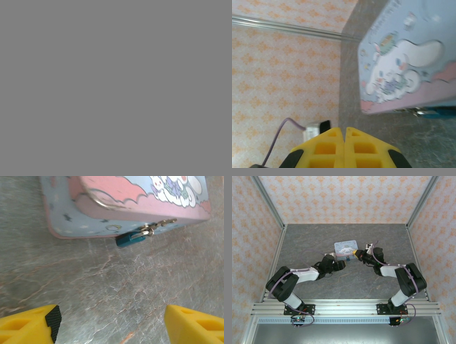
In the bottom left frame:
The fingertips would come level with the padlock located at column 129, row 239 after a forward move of 2.9 in.
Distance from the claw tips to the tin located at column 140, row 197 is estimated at 3.0 in.
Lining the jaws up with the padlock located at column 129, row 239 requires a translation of 0.7 in right and 1.1 in up.
